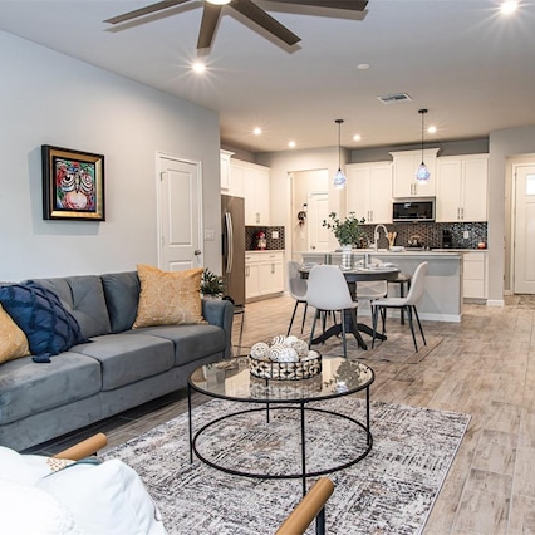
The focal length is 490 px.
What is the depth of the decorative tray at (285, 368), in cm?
242.2
